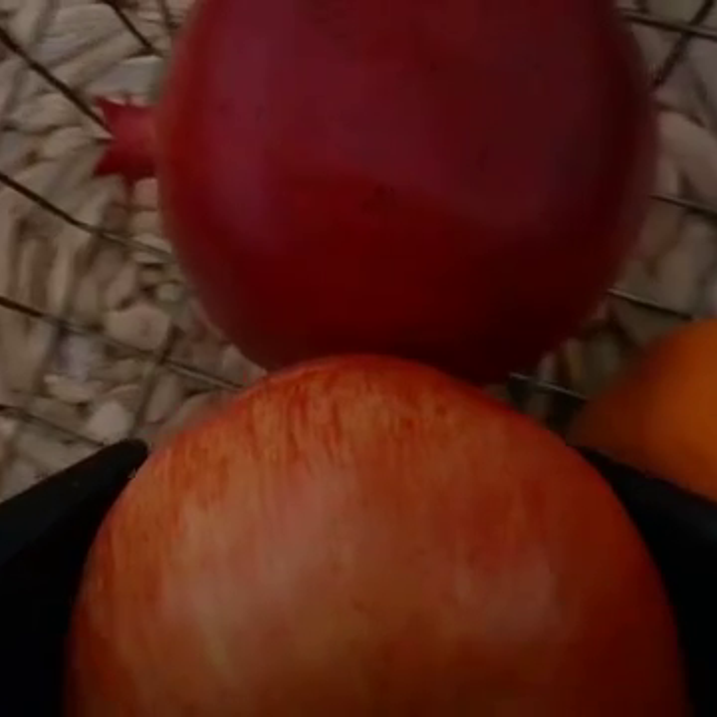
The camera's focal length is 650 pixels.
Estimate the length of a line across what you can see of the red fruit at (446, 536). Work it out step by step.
Physical size ≈ 6.2 cm
Endpoints: (98, 536), (636, 536)
Size in the image = 636 - 98 = 538 px
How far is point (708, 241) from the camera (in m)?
0.148
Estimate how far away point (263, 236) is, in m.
0.091
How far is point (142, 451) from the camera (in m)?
0.104
